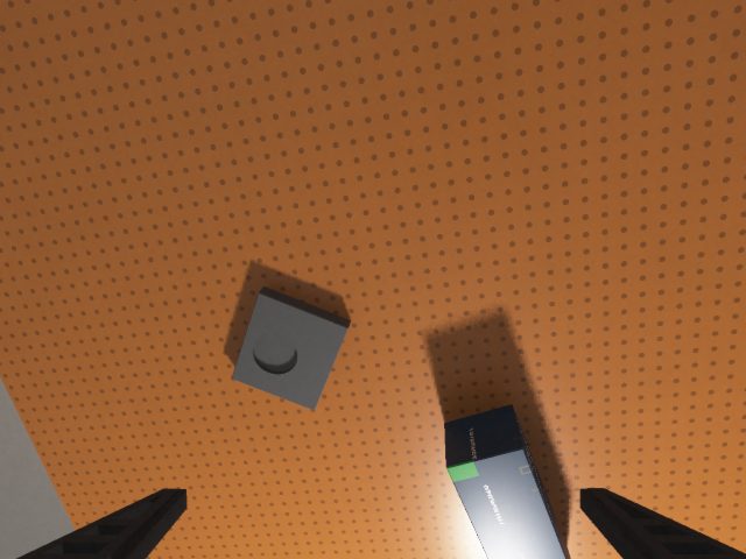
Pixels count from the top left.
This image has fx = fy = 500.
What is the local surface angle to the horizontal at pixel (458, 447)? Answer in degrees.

90°.

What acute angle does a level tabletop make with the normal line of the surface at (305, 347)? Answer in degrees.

90°.

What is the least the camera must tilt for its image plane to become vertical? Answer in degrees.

68°.

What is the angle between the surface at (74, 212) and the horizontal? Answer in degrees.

0°.

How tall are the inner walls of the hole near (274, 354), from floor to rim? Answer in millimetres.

3 mm.

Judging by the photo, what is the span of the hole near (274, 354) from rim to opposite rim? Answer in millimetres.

31 mm.

